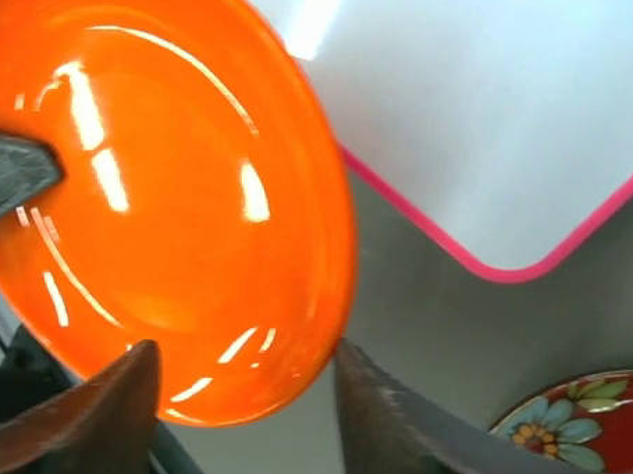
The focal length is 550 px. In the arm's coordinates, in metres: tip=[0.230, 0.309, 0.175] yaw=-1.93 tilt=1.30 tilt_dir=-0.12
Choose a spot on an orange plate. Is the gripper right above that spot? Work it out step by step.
Orange plate: at (195, 231)
Where the gripper would land: (277, 358)
Offset right in the picture ≈ -0.020 m
Offset up in the picture ≈ 0.041 m
Picture right, in the arm's axes = (cos(yaw), sin(yaw)) = (cos(-1.93), sin(-1.93)) = (-0.352, -0.936)
Picture up, in the arm's axes = (-sin(yaw), cos(yaw)) = (0.936, -0.352)
Move = offset right × picture right + offset up × picture up = -0.020 × (-0.352, -0.936) + 0.041 × (0.936, -0.352) = (0.045, 0.004) m
New position = tip + move = (0.230, 0.309) + (0.045, 0.004) = (0.275, 0.313) m
Distance to move = √(0.045² + 0.004²) = 0.045 m
Lined up (within 0.02 m)? 0.045 ≥ 0.02, so no
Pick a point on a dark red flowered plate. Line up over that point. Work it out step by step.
Dark red flowered plate: at (625, 421)
Where the gripper would land: (277, 358)
Offset right in the picture ≈ 0.068 m
Offset up in the picture ≈ -0.014 m
Picture right, in the arm's axes = (cos(yaw), sin(yaw)) = (cos(-1.93), sin(-1.93)) = (-0.352, -0.936)
Picture up, in the arm's axes = (-sin(yaw), cos(yaw)) = (0.936, -0.352)
Move = offset right × picture right + offset up × picture up = 0.068 × (-0.352, -0.936) + (-0.014) × (0.936, -0.352) = (-0.037, -0.059) m
New position = tip + move = (0.230, 0.309) + (-0.037, -0.059) = (0.193, 0.250) m
Distance to move = √((-0.037)² + (-0.059)²) = 0.070 m
Lined up already (within 0.02 m)? 0.070 ≥ 0.02, so no
